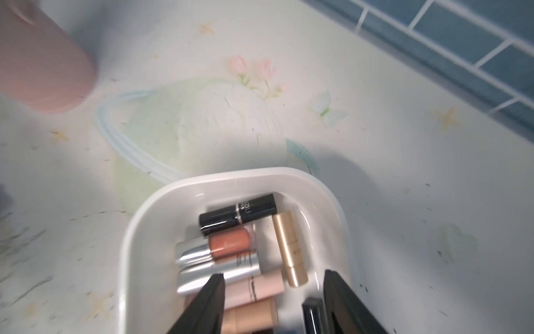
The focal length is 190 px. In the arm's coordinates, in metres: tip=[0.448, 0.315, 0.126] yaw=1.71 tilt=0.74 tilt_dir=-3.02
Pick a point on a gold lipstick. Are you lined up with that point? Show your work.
Gold lipstick: at (290, 248)
Spot straight below the gripper: (269, 254)
Offset right in the picture ≈ 0.020 m
Offset up in the picture ≈ 0.006 m
Picture right, in the arm's axes = (cos(yaw), sin(yaw)) = (cos(1.71), sin(1.71)) = (-0.139, 0.990)
Picture up, in the arm's axes = (-sin(yaw), cos(yaw)) = (-0.990, -0.139)
Move = offset right × picture right + offset up × picture up = 0.020 × (-0.139, 0.990) + 0.006 × (-0.990, -0.139) = (-0.009, 0.019) m
Goal = tip + move = (0.448, 0.315) + (-0.009, 0.019) = (0.439, 0.334) m
Length of the move = √((-0.009)² + 0.019²) = 0.021 m
Lined up (within 0.02 m)? 0.021 ≥ 0.02, so no
